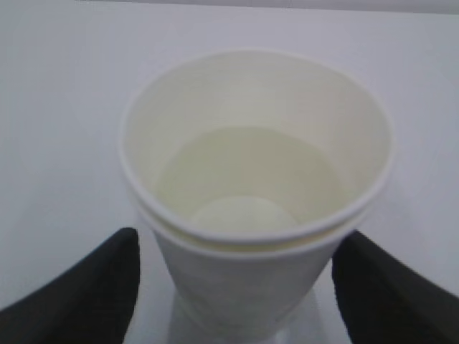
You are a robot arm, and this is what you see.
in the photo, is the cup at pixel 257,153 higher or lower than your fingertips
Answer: higher
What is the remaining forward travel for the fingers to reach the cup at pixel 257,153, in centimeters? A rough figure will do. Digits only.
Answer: 3
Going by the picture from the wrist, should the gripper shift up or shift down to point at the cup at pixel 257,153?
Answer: up
